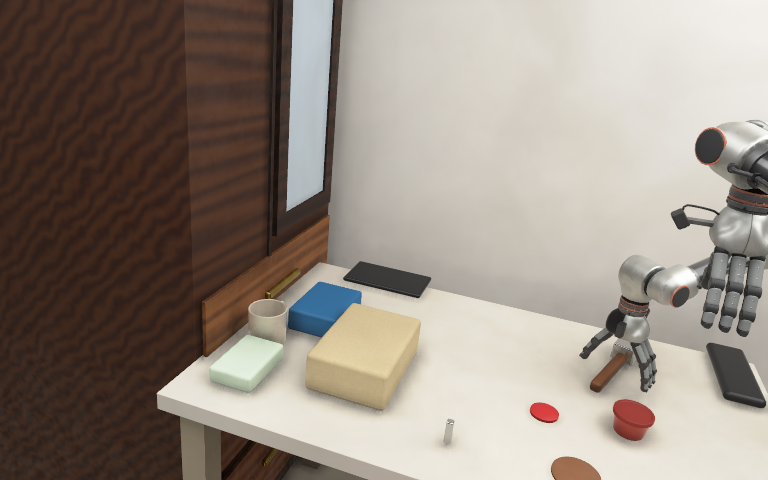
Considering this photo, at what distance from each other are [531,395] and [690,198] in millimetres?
731

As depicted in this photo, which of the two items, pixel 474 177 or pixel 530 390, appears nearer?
pixel 530 390

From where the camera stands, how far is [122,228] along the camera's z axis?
1232mm

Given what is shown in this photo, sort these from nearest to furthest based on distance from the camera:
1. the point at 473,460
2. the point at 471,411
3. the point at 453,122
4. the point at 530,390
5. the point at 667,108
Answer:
the point at 473,460 → the point at 471,411 → the point at 530,390 → the point at 667,108 → the point at 453,122

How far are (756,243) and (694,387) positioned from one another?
71.0 centimetres

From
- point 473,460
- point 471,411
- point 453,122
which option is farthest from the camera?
point 453,122

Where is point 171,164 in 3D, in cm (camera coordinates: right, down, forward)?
(-41.7, -14.8, 113.6)

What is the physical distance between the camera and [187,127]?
1.096 meters

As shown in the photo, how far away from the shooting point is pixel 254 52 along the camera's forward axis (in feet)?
4.132

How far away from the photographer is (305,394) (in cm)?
121.4

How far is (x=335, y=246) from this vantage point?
1.973m

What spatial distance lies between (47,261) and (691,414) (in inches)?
58.80

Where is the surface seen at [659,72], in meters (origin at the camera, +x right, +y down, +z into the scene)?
(0.708, -0.430, 1.489)

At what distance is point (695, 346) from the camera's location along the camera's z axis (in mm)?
1687

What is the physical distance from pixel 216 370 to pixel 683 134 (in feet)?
4.251

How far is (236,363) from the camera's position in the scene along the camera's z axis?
1.225m

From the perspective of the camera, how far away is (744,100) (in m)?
1.449

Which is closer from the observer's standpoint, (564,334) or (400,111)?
(564,334)

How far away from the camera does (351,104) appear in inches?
70.43

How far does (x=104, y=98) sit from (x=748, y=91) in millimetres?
1487

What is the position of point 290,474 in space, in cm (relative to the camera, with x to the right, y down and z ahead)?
(-31.9, 80.1, 198.0)

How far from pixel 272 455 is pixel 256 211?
2.600ft

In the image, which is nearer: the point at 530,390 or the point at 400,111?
the point at 530,390
